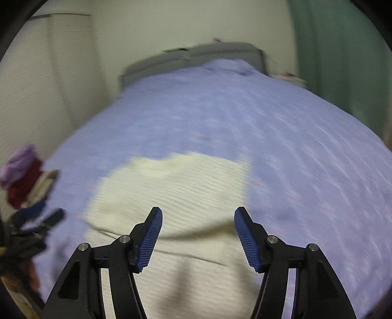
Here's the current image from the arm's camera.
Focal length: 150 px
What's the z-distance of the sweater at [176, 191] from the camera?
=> It's 23.8 centimetres away.
